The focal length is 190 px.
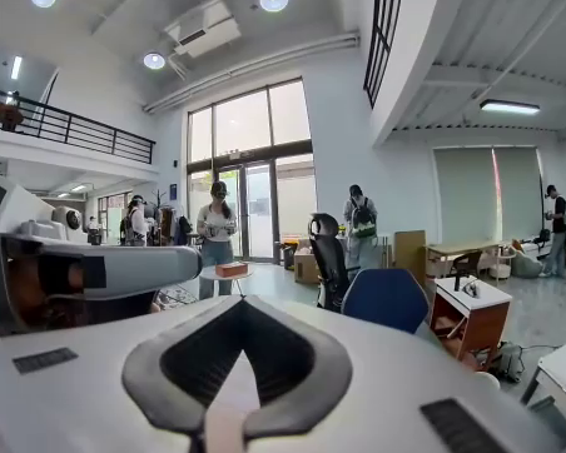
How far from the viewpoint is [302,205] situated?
13.270ft

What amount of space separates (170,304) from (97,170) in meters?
4.093

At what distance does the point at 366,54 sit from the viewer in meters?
2.766

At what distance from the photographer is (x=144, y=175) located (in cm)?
413.1

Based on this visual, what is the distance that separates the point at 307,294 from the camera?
2631 mm

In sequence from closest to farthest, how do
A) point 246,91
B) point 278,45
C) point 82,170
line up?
1. point 82,170
2. point 278,45
3. point 246,91

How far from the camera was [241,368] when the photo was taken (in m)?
0.517

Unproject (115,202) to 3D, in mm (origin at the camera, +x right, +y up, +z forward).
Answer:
(-5561, 676, 4802)

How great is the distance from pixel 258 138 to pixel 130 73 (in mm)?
4363

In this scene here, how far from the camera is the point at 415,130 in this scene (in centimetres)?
306.0

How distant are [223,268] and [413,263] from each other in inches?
134.22

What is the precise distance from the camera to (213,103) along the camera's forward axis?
4.258 meters

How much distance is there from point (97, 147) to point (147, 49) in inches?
114.18

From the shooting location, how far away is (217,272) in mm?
1465

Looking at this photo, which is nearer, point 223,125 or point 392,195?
point 392,195

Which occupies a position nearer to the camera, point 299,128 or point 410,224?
point 410,224

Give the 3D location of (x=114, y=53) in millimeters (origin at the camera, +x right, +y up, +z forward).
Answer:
(-4195, 4453, 2422)

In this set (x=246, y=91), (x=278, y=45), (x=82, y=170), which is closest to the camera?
(x=82, y=170)

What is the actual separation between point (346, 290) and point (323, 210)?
8.466 ft

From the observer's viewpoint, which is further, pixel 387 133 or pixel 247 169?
pixel 247 169

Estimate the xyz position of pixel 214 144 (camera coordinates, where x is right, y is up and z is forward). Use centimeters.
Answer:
(-172.2, 210.8, 434.1)

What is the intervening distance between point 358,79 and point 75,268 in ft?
15.440

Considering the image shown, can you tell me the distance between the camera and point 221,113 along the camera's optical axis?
428.8 centimetres
